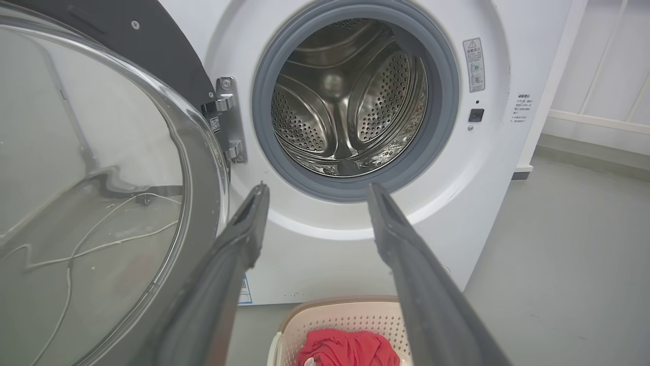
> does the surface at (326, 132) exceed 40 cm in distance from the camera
Yes
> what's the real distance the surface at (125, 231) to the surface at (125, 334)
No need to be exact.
Approx. 11 cm
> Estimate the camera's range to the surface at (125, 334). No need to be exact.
Approx. 26 cm
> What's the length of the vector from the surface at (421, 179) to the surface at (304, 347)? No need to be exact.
Approx. 40 cm
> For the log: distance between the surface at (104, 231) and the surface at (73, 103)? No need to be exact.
Approx. 12 cm
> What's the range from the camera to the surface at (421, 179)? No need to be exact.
Approx. 48 cm
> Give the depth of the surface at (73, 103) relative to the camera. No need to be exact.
Approx. 19 cm
